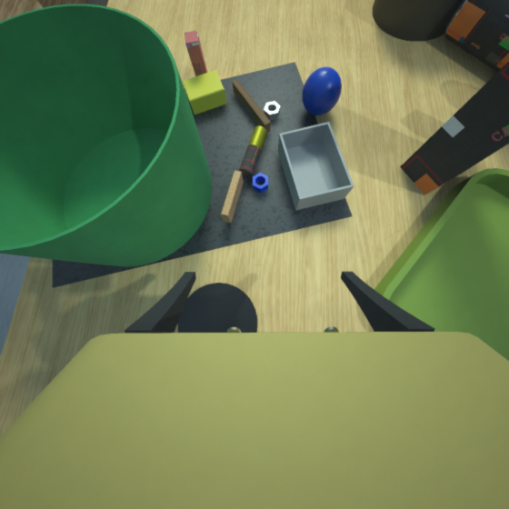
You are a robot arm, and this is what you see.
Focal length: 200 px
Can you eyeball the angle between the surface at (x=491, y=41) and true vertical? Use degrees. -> 5
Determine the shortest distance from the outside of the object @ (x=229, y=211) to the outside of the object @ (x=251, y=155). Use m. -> 0.006
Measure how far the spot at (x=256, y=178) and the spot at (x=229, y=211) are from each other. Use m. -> 0.060
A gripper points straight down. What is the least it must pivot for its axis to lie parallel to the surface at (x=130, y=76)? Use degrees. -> 4
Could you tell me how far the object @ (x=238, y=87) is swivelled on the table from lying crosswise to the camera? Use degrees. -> 59
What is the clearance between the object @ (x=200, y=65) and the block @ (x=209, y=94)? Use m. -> 0.007
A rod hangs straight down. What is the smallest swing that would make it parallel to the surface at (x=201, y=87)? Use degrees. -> 90
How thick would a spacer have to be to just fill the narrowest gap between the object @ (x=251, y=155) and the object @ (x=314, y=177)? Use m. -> 0.019
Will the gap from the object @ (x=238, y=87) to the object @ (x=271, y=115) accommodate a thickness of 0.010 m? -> no
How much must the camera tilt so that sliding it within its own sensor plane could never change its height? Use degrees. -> 13
